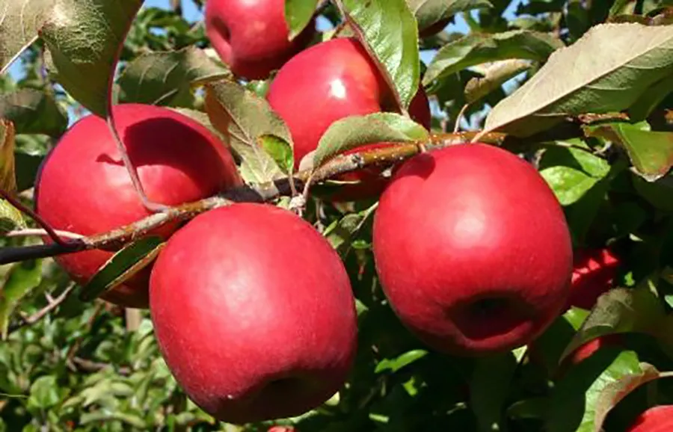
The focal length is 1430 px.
<question>What's the 3D distance the apple at pixel (253,314) to the green leaf at pixel (489,51)? Use cm. No need to be exact. Leave out the unit.</question>
<answer>20</answer>
<question>I'd like the distance from the camera to the green leaf at pixel (489,51). Use cm. No need to be exact. Leave out the unit.</question>
<answer>64</answer>
<question>From where this photo was taken, how far away is the apple at pixel (253,314)? Use cm. No need to be exact. Leave out the unit.</question>
<answer>50</answer>
